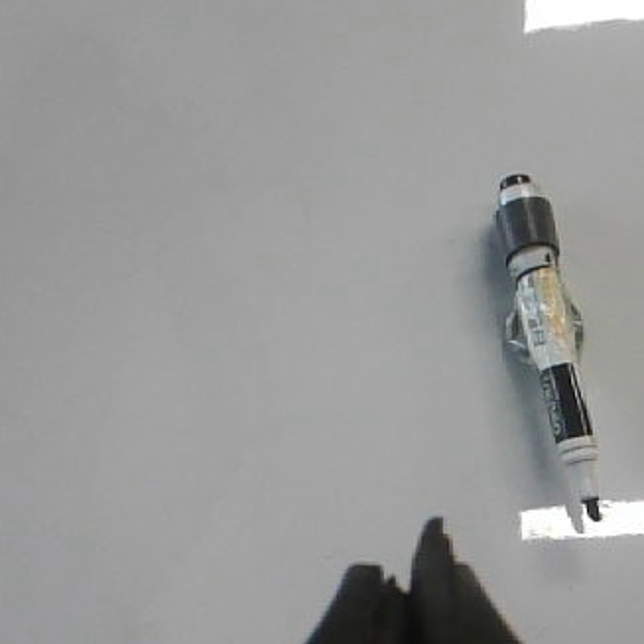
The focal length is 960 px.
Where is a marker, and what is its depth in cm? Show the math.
Location: (544, 323)
Edges: (524, 175), (560, 456)
Span in pixels = √((560 − 524)² + (456 − 175)²) = 283 px
Physical span ≈ 11.0 cm
Distance = focal length × physical span ÷ span in pixels = 960 × 11.0 ÷ 283 = 37.3 cm
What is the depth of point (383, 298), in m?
0.40
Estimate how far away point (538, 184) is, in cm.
40.1
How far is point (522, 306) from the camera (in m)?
0.37
